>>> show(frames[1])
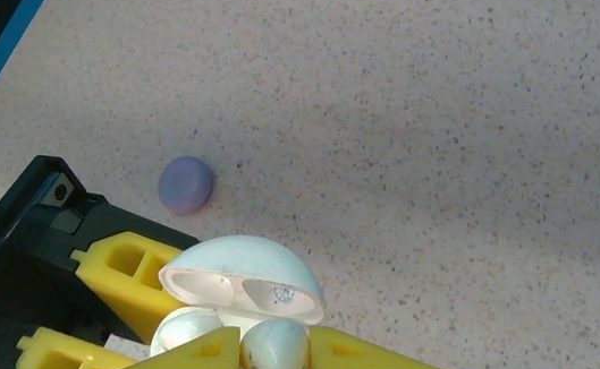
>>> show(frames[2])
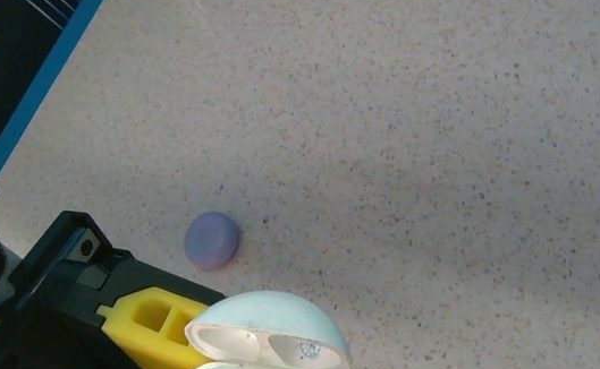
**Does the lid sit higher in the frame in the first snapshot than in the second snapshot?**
Yes.

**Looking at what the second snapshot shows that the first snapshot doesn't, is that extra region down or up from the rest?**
Up.

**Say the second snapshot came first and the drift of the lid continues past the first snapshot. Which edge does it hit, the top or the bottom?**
The top.

